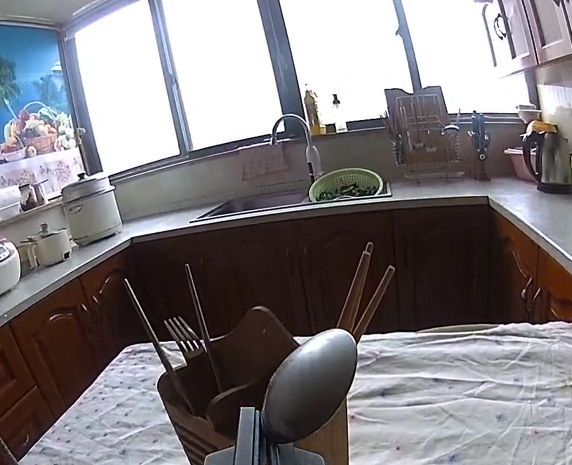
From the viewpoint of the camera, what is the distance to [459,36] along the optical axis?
1.733 meters

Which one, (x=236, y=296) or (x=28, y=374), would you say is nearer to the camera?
(x=28, y=374)

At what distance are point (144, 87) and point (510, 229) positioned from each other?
2097 millimetres

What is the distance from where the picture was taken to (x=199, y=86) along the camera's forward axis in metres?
2.142

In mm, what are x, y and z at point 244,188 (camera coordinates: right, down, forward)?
(-207, -229, 2000)

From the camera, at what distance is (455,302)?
1.335 meters

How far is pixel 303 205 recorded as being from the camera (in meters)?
1.473

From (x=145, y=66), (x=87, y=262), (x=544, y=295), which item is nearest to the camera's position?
(x=544, y=295)

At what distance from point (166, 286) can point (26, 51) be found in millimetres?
1746

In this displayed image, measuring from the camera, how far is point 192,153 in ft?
7.240

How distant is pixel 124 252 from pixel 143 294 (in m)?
0.211

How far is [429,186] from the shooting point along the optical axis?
58.99 inches

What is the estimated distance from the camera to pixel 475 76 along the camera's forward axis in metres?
1.759

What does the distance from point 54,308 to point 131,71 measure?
1662 millimetres

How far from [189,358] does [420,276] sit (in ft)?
3.880

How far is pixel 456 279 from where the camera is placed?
51.78 inches

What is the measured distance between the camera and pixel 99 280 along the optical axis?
1.372m

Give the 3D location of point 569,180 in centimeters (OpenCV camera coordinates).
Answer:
(102.8, -25.4, 115.0)

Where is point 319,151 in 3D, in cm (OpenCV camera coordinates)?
(16.2, -39.1, 184.7)

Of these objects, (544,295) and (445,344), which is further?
(544,295)

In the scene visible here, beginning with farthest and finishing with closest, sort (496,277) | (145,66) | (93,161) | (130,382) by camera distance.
(93,161) → (145,66) → (496,277) → (130,382)

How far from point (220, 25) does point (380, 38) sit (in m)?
0.875

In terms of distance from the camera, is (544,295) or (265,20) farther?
(265,20)
